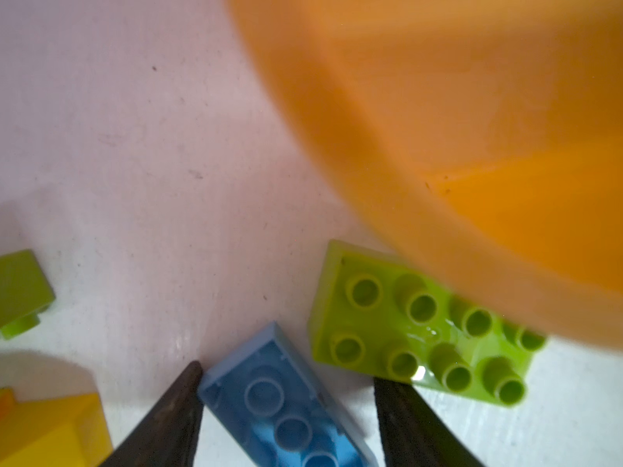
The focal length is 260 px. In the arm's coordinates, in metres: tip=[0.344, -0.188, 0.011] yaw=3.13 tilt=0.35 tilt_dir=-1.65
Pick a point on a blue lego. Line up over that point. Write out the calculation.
Blue lego: at (264, 393)
Spot straight below the gripper: (283, 380)
Offset right in the picture: about -0.007 m
Offset up in the picture: about 0.003 m
Picture right, in the arm's axes = (cos(yaw), sin(yaw)) = (cos(3.13), sin(3.13)) = (-1.000, 0.012)
Picture up, in the arm's axes = (-sin(yaw), cos(yaw)) = (-0.012, -1.000)
Move = offset right * picture right + offset up * picture up = -0.007 * (-1.000, 0.012) + 0.003 * (-0.012, -1.000) = (0.007, -0.003) m
Target = tip + move = (0.344, -0.188) + (0.007, -0.003) = (0.351, -0.191) m
Length of the move = sqrt(0.007^2 + (-0.003)^2) = 0.008 m
Lined up before the move (within 0.02 m)? 0.008 < 0.02, so yes
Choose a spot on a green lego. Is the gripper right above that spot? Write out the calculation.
Green lego: at (391, 326)
Spot straight below the gripper: (283, 380)
Offset right in the picture: about 0.030 m
Offset up in the picture: about 0.026 m
Picture right, in the arm's axes = (cos(yaw), sin(yaw)) = (cos(3.13), sin(3.13)) = (-1.000, 0.012)
Picture up, in the arm's axes = (-sin(yaw), cos(yaw)) = (-0.012, -1.000)
Move = offset right * picture right + offset up * picture up = 0.030 * (-1.000, 0.012) + 0.026 * (-0.012, -1.000) = (-0.030, -0.026) m
Target = tip + move = (0.344, -0.188) + (-0.030, -0.026) = (0.314, -0.214) m
Length of the move = sqrt((-0.030)^2 + (-0.026)^2) = 0.040 m
Lined up (within 0.02 m)? 0.040 >= 0.02, so no
